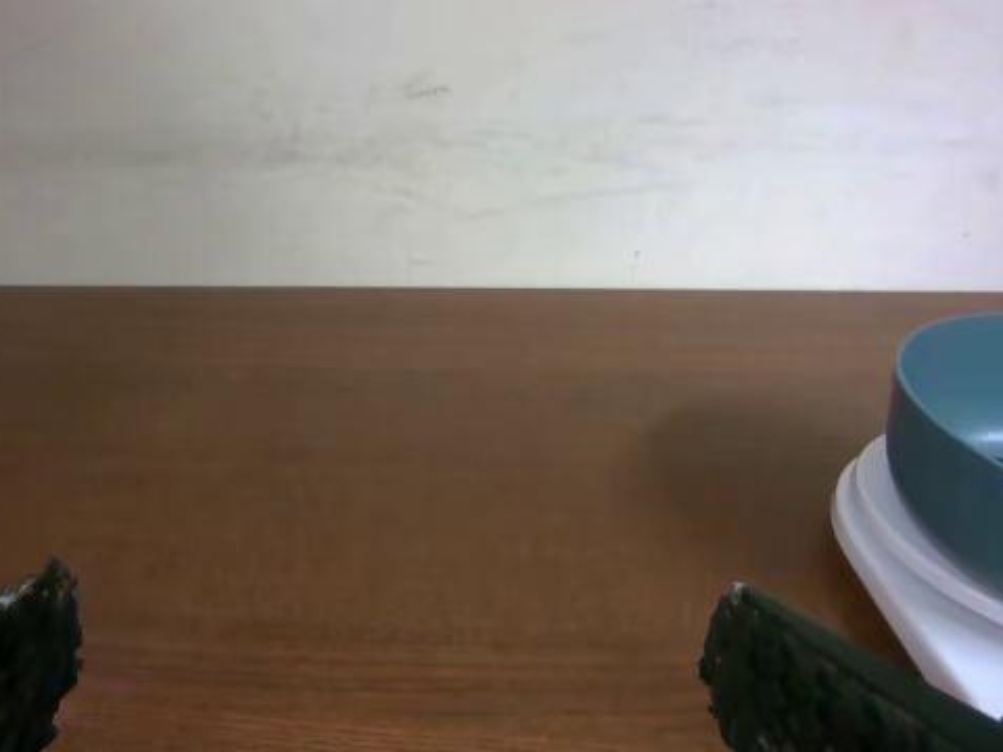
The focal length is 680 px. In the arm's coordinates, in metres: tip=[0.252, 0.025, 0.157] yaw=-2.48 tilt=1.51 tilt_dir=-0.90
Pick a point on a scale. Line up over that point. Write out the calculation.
Scale: pixel (991, 654)
Where the gripper would land: below the picture
Gap right in the picture ≈ 0.212 m
Gap up in the picture ≈ 0.101 m
Picture right, in the arm's axes = (cos(yaw), sin(yaw)) = (cos(-2.48), sin(-2.48)) = (-0.789, -0.614)
Picture up, in the arm's axes = (-sin(yaw), cos(yaw)) = (0.614, -0.789)
Move = gap right × picture right + gap up × picture up = 0.212 × (-0.789, -0.614) + 0.101 × (0.614, -0.789) = (-0.105, -0.210) m
Target = tip + move = (0.252, 0.025) + (-0.105, -0.210) = (0.147, -0.185) m
Distance to move = √((-0.105)² + (-0.210)²) = 0.235 m
Lined up to begin with (within 0.02 m)? 0.235 ≥ 0.02, so no
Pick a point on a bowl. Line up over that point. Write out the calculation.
Bowl: pixel (981, 406)
Where the gripper would land: below the picture
Gap right in the picture ≈ 0.271 m
Gap up in the picture ≈ 0.208 m
Picture right, in the arm's axes = (cos(yaw), sin(yaw)) = (cos(-2.48), sin(-2.48)) = (-0.789, -0.614)
Picture up, in the arm's axes = (-sin(yaw), cos(yaw)) = (0.614, -0.789)
Move = gap right × picture right + gap up × picture up = 0.271 × (-0.789, -0.614) + 0.208 × (0.614, -0.789) = (-0.086, -0.331) m
Target = tip + move = (0.252, 0.025) + (-0.086, -0.331) = (0.166, -0.306) m
Distance to move = √((-0.086)² + (-0.331)²) = 0.342 m
Lined up to begin with (within 0.02 m)? 0.342 ≥ 0.02, so no
